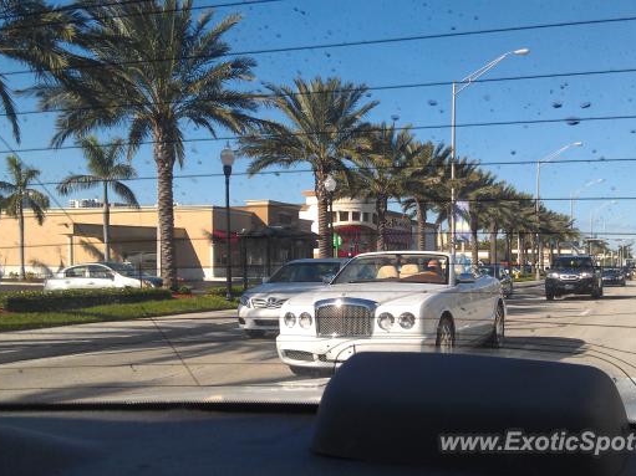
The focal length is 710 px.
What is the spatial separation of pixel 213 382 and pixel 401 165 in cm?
2015

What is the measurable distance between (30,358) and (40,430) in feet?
29.4

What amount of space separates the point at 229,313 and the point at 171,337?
3168mm

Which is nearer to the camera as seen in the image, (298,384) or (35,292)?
(298,384)

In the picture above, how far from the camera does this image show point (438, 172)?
29338 millimetres

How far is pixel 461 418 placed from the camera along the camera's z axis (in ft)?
7.62

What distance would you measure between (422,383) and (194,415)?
67.1 inches

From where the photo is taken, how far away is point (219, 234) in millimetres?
23130

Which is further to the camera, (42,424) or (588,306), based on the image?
(588,306)

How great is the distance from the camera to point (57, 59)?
54.7 feet

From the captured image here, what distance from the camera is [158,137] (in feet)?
71.0

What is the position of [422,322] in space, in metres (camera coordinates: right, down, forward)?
(1.05, 0.85, 7.15)

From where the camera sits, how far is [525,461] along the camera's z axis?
7.32 ft

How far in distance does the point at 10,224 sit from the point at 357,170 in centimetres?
3181

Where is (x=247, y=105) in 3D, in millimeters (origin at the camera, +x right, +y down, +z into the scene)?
(-2160, -4063, 21863)

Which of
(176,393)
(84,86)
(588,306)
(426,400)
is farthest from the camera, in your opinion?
(84,86)

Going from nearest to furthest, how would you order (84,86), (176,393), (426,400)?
(426,400)
(176,393)
(84,86)

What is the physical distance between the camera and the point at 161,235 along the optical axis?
903 inches

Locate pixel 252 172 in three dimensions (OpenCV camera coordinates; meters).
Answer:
(-2.17, -2.17, 23.61)

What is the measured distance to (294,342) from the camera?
765 centimetres

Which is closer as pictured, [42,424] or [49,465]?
[49,465]

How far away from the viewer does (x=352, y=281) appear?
29.9 feet

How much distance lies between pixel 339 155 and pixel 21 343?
48.9 ft
